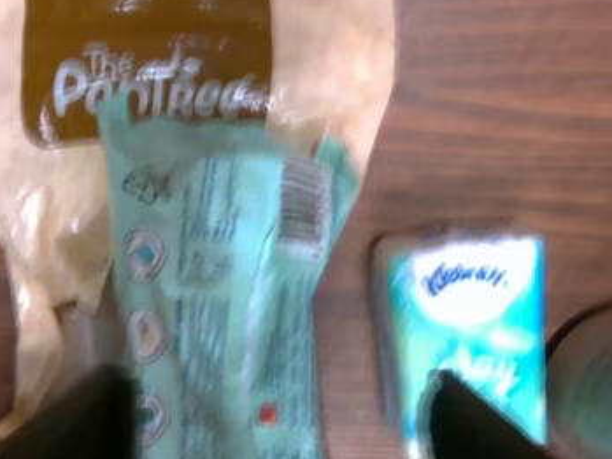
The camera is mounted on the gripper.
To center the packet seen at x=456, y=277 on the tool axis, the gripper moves 0.06 m right and 0.03 m down.
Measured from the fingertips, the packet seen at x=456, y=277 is 0.10 m away.
